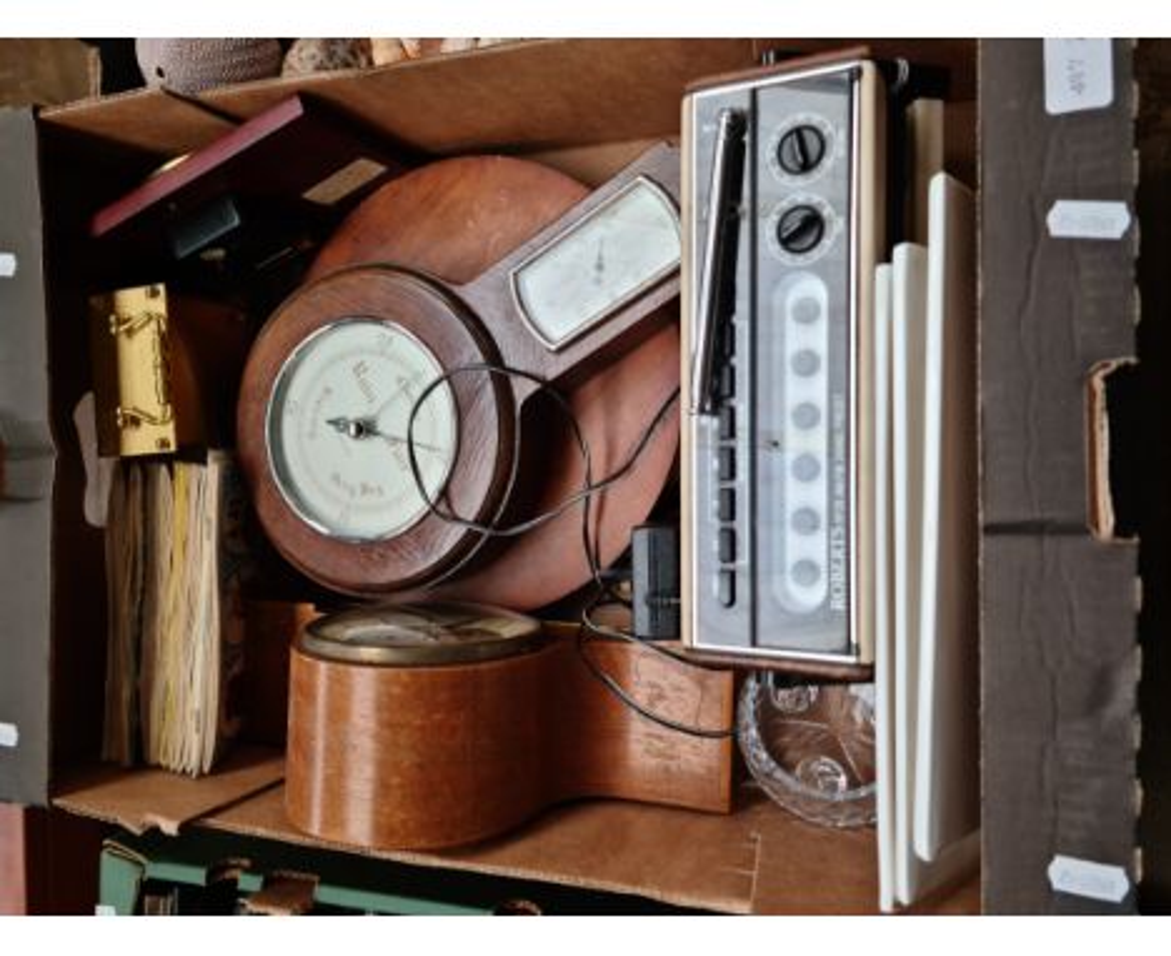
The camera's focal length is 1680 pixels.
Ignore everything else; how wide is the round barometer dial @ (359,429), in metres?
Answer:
0.129 metres
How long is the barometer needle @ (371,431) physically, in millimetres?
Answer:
69 millimetres
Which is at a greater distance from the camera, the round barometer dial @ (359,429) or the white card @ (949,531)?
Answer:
the round barometer dial
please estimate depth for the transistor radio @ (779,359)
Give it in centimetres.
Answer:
81.0 centimetres
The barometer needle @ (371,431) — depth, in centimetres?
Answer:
97.5 centimetres
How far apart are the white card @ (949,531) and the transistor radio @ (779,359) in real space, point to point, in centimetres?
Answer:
11.9 centimetres
